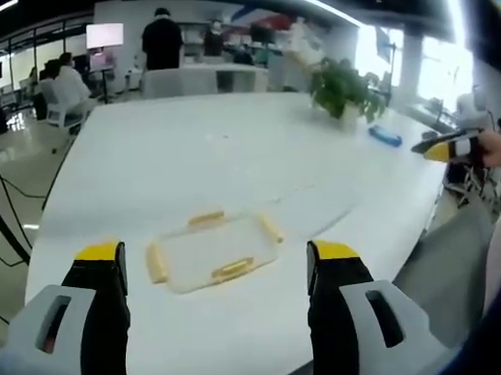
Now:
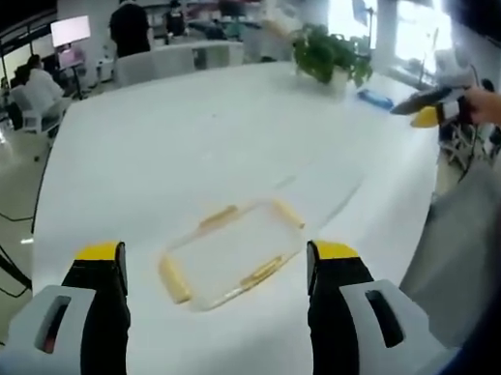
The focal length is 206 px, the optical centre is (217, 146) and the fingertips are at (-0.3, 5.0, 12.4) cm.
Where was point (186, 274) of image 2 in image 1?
[168, 261]
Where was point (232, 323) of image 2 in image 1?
[198, 308]
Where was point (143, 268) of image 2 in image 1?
[133, 250]
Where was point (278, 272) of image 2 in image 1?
[248, 274]
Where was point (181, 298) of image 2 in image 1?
[158, 278]
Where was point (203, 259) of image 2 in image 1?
[186, 251]
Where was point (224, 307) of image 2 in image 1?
[196, 294]
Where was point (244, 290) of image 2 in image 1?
[214, 283]
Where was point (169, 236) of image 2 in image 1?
[162, 229]
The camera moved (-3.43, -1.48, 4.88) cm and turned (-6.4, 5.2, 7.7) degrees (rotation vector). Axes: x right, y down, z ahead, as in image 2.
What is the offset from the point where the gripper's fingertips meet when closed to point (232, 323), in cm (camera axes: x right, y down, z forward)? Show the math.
Same point in image 1: (198, 308)
Lens distortion: too large to triangulate
Estimated depth ≈ 16.5 cm
Right of the camera ≈ 1.7 cm
Down from the camera ≈ 19.5 cm
From the fingertips = (right, down, depth) - fingertips = (1.7, 19.5, 16.5) - (-0.3, 5.0, 12.4) = (2.0, 14.5, 4.1) cm
Is that point where the fingertips would close? no
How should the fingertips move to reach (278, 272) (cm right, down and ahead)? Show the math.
Same point in image 1: (248, 274)
Lens distortion: too large to triangulate
Estimated depth ≈ 21.8 cm
Right of the camera ≈ 7.7 cm
Down from the camera ≈ 15.9 cm
From the fingertips = (right, down, depth) - fingertips = (7.7, 15.9, 21.8) - (-0.3, 5.0, 12.4) = (8.0, 10.9, 9.4) cm
Is that point where the fingertips would close? no
